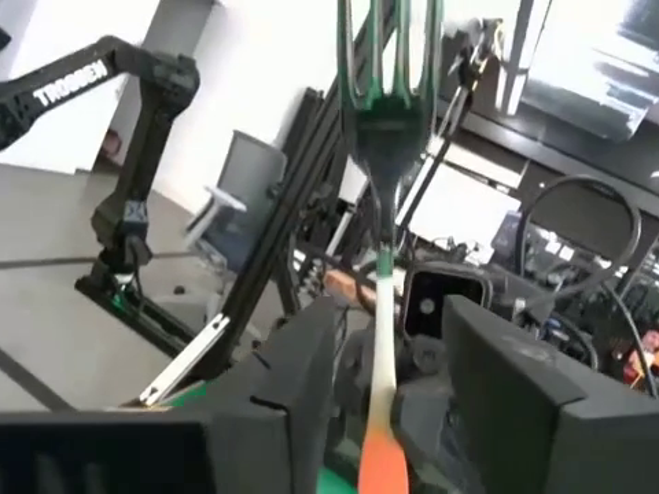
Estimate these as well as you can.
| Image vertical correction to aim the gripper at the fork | Up |
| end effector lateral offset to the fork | Left 3 mm |
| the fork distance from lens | 113 mm |
